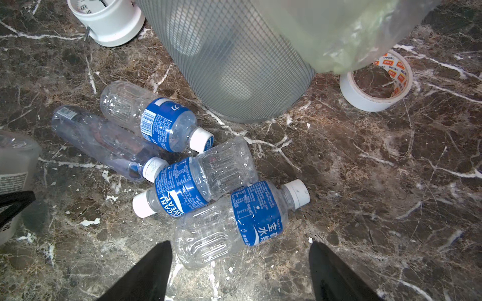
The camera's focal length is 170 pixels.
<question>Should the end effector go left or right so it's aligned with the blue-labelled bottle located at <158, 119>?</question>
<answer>Left</answer>
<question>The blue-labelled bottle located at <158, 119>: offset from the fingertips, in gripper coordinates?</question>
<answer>Left 0.101 m; up 0.028 m; forward 0.152 m</answer>
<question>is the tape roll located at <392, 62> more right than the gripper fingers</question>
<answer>Yep</answer>
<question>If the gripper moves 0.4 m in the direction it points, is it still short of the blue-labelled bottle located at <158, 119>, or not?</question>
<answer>Nope</answer>
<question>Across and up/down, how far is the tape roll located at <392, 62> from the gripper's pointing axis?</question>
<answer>Right 0.243 m; up 0.091 m</answer>
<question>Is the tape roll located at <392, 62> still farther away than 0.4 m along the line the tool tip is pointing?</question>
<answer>Nope</answer>
